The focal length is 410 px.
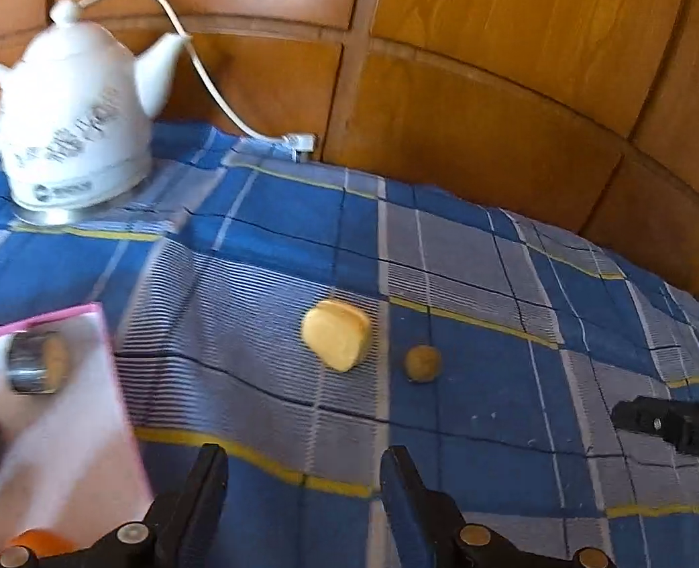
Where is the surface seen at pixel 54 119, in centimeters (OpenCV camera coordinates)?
(-22.3, -14.2, 24.5)

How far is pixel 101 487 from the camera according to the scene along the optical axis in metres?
0.154

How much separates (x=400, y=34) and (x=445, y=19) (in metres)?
0.055

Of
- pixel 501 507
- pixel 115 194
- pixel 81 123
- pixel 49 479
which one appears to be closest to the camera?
pixel 49 479

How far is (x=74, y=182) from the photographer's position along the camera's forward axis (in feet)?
0.930

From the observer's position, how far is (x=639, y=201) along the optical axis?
50.1 cm

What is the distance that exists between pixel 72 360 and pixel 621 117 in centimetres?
63.4

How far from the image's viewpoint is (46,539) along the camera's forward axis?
0.105m

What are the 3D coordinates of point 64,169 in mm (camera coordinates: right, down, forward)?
(-228, -104, 271)

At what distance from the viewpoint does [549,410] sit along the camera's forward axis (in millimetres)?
278

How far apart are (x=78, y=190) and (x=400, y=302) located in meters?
0.285

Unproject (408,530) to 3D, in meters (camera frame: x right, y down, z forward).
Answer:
(0.015, 0.054, 0.080)

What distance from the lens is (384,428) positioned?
0.757 feet

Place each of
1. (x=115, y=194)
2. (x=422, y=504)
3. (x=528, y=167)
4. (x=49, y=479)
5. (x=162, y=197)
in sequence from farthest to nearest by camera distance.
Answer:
(x=528, y=167) > (x=162, y=197) > (x=115, y=194) > (x=49, y=479) > (x=422, y=504)

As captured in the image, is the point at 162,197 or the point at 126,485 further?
the point at 162,197

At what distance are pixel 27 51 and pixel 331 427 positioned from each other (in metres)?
0.393

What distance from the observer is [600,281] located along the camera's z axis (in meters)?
0.458

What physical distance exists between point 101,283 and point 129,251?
0.119 feet

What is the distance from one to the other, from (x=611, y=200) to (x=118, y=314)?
61.5 centimetres

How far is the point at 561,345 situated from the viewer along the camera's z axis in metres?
0.338

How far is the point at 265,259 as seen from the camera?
31.2 cm

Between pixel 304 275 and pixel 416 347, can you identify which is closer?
pixel 416 347

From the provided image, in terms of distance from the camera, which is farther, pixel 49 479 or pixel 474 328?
pixel 474 328
